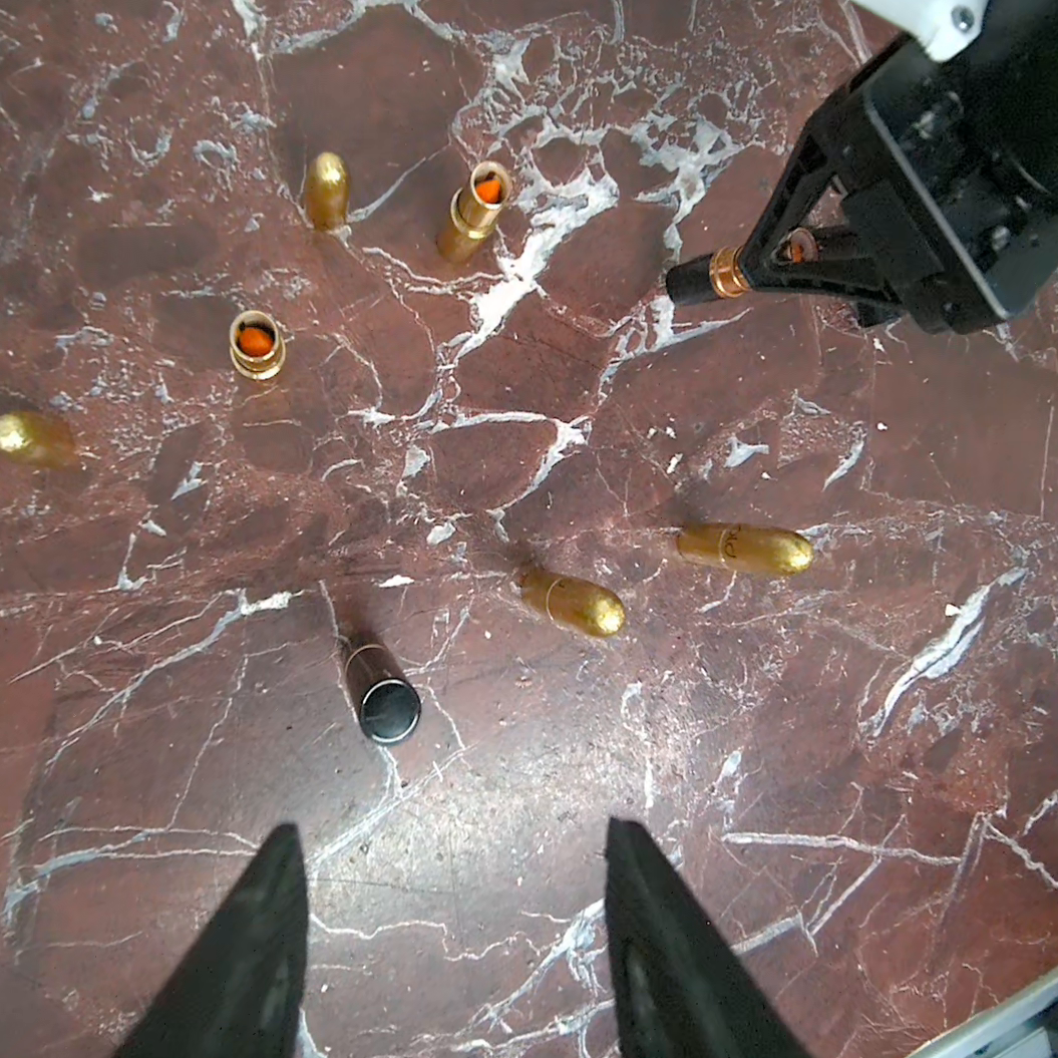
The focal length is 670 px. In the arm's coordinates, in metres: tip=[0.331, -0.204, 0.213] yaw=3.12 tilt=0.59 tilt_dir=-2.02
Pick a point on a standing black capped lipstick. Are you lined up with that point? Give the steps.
Standing black capped lipstick: pixel (379, 694)
Going straight down, the gripper lands at: (331, 627)
Error right in the image ~ 0.007 m
Error up in the image ~ -0.007 m
Image right, in the arm's axes = (cos(yaw), sin(yaw)) = (cos(3.12), sin(3.12)) = (-1.000, 0.022)
Image up, in the arm's axes = (-sin(yaw), cos(yaw)) = (-0.022, -1.000)
Move = error right * image right + error up * image up = 0.007 * (-1.000, 0.022) + (-0.007) * (-0.022, -1.000) = (-0.007, 0.007) m
New position = tip + move = (0.331, -0.204) + (-0.007, 0.007) = (0.324, -0.197) m
Length of the move = sqrt((-0.007)**2 + 0.007**2) = 0.010 m
Lined up (within 0.02 m)? 0.010 < 0.02, so yes
